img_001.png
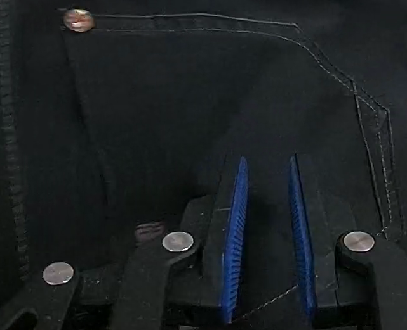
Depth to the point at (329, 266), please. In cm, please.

Around 7.7cm

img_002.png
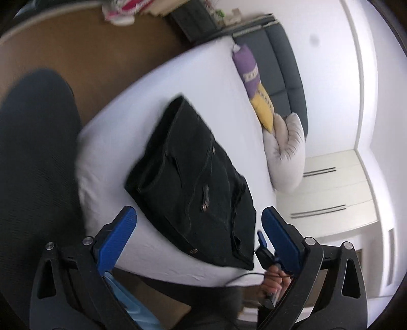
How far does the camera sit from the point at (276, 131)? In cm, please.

Around 165.1cm

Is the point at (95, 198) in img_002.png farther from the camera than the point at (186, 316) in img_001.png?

Yes

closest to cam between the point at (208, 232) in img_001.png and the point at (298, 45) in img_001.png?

The point at (208, 232) in img_001.png

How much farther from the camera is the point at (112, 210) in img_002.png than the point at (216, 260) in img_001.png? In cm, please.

10.2cm

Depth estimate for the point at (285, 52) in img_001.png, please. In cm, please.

Around 16.0cm

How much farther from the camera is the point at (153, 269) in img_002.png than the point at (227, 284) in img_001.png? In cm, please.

13.4cm

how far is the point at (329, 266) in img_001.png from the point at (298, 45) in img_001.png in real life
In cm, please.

Around 11.4cm

